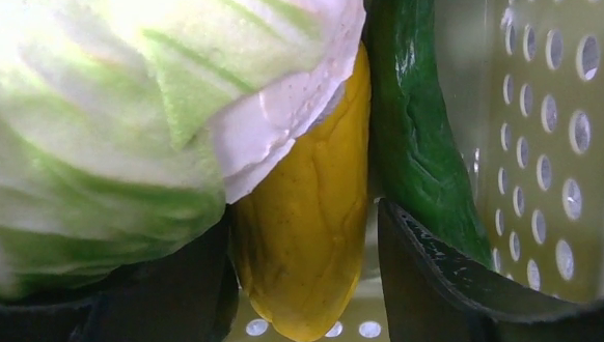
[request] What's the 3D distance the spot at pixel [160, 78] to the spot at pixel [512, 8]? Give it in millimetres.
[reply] A string stretched from the spot at pixel [160, 78] to the spot at pixel [512, 8] would measure 104 millimeters.
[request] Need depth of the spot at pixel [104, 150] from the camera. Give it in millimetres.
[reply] Relative to the camera, the spot at pixel [104, 150] sits at a depth of 73 millimeters.
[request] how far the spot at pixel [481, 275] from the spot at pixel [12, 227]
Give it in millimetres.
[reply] The Euclidean distance from the spot at pixel [481, 275] to the spot at pixel [12, 227] measures 81 millimeters.
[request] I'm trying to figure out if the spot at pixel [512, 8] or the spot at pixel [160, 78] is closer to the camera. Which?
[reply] Of the spot at pixel [512, 8] and the spot at pixel [160, 78], the camera is closer to the spot at pixel [160, 78].
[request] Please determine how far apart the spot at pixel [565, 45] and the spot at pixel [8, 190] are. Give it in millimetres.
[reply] The segment joining the spot at pixel [565, 45] and the spot at pixel [8, 190] has a length of 111 millimeters.
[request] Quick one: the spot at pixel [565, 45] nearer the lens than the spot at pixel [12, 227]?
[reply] No.
